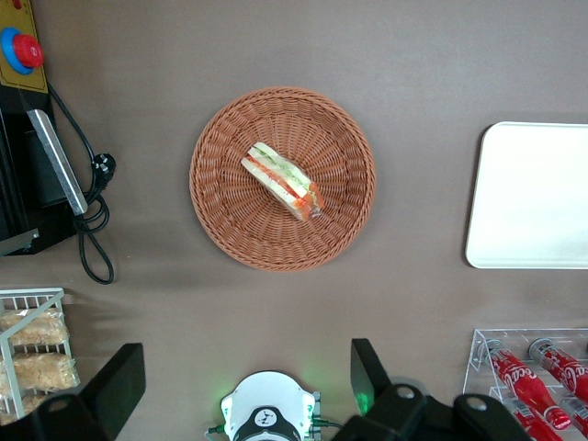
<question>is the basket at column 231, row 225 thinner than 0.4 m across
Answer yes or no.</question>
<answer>Yes.</answer>
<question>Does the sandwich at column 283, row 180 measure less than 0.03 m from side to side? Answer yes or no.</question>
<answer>No.</answer>
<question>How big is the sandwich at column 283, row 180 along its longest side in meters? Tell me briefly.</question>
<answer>Maybe 0.154 m.</answer>
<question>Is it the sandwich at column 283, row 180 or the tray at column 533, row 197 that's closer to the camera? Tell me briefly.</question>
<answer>Closer: the sandwich</answer>
